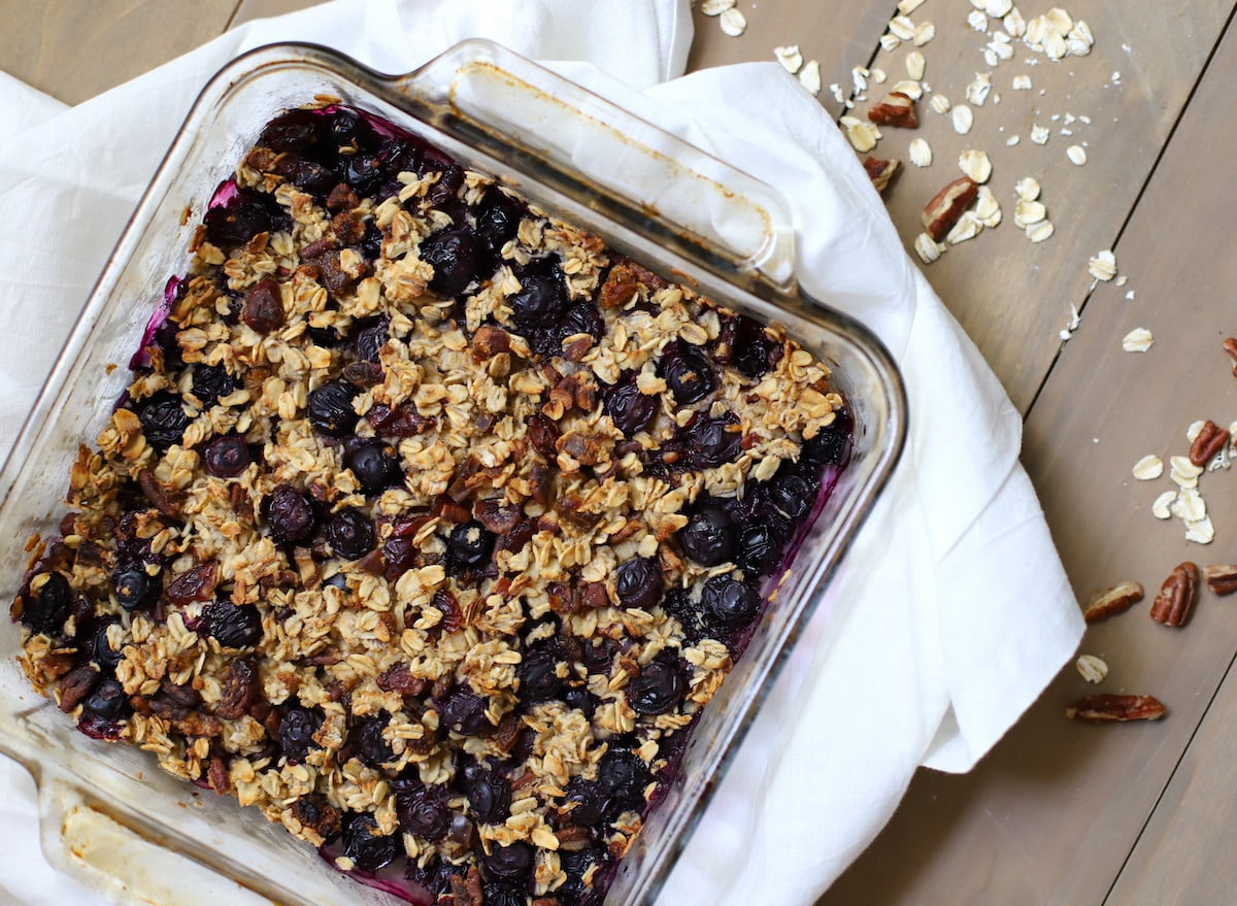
Question: how far between the pecan half at (x=1114, y=708) and the dish handle at (x=611, y=159)
Answer: My estimate is 22.9 centimetres.

Question: Estimate how far from the lens the dish handle at (x=611, y=159) is.
Answer: The dish handle at (x=611, y=159) sits about 45.4 centimetres away.

Question: How far does the camera sit from the blueberry at (x=240, y=217)?
Answer: The depth is 46.5 centimetres.

Question: Estimate the camera's range to the pecan half at (x=1114, y=708).
Answer: I'd say 50.0 centimetres.

Question: Please compute the straight-line distance between point (x=269, y=429) and the blueberry at (x=240, y=217).
Answer: Straight line: 6.1 centimetres.

Question: For this image, determine the depth of point (x=269, y=429).
Answer: Point (x=269, y=429) sits about 47.1 centimetres away.

